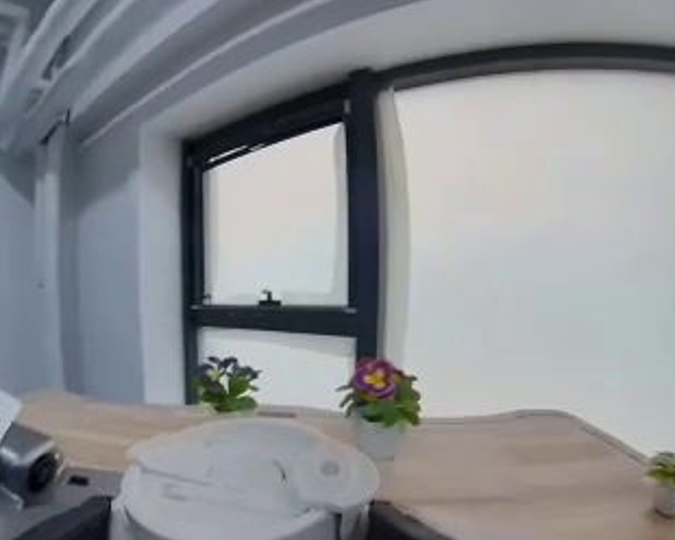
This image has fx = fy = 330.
The surface at [277, 203] is at a depth of 1.43 meters.
The z-distance from the camera to the surface at [168, 201] is 1.48 meters.
The surface at [183, 194] is at a depth of 1.56 meters.
The camera is separated from the surface at [146, 223] by 1.36 meters.
